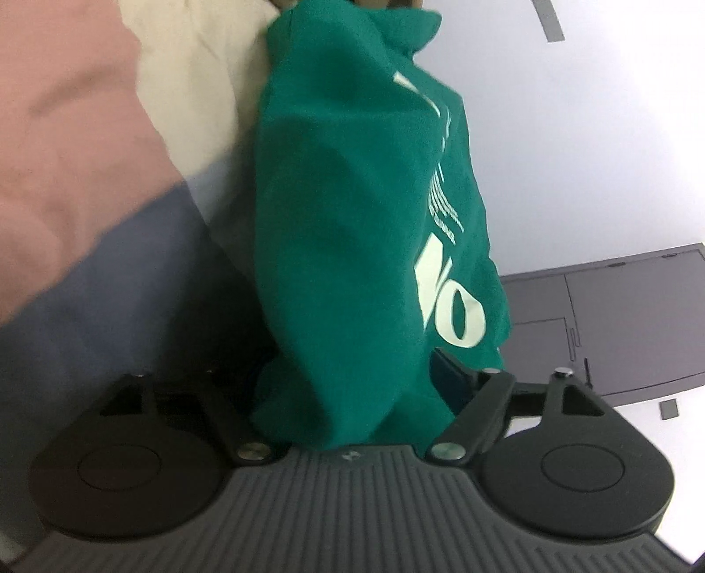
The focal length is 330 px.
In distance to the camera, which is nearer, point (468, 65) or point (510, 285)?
point (468, 65)

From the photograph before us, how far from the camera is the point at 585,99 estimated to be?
1.099m

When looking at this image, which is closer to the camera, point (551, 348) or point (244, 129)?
point (244, 129)

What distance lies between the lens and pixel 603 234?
1.495 meters

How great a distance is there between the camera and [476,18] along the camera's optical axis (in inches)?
40.96

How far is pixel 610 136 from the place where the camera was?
115.7 cm

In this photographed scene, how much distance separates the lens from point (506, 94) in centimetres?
124.4

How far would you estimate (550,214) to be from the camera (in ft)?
5.097

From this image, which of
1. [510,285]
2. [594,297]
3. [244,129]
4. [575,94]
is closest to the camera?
[244,129]

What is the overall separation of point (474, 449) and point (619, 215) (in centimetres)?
202.7

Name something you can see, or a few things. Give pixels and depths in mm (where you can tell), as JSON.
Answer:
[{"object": "grey cabinet", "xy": [617, 331], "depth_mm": 1230}, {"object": "green sweatshirt", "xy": [353, 221]}]

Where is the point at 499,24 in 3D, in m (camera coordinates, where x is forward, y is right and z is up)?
(1.023, 0.648, 1.132)

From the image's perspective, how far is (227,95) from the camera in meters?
0.156

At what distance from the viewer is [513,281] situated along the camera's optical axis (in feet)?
6.048

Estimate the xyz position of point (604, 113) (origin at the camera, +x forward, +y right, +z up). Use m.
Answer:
(1.097, 1.224, 0.805)

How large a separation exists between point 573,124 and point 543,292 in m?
0.957

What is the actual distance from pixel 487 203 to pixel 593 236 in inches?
27.65
